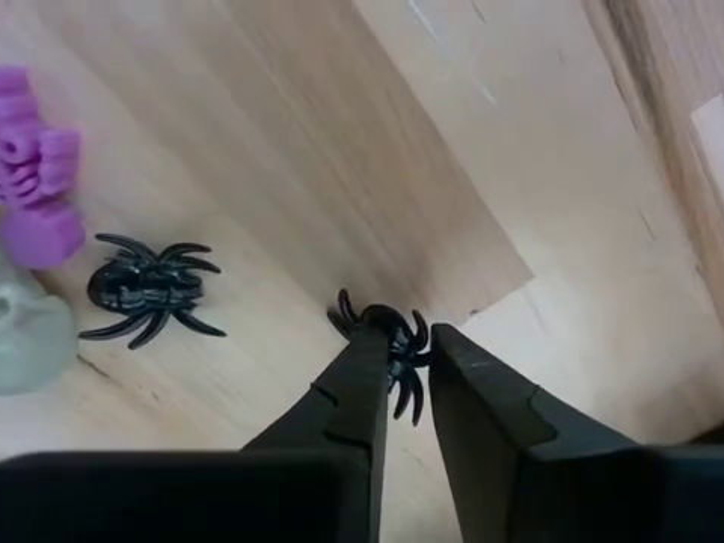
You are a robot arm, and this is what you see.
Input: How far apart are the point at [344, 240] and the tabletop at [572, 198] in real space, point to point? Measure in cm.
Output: They're about 4.9 cm apart.
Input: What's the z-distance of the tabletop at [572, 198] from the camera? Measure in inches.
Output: Its depth is about 4.0 in.
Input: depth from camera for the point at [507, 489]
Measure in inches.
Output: That's 2.6 in.
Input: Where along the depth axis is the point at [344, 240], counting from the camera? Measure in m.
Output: The camera is 0.104 m from the point at [344, 240].
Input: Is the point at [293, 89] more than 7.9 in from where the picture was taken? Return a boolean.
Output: false
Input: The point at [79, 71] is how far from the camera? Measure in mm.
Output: 85 mm or so.
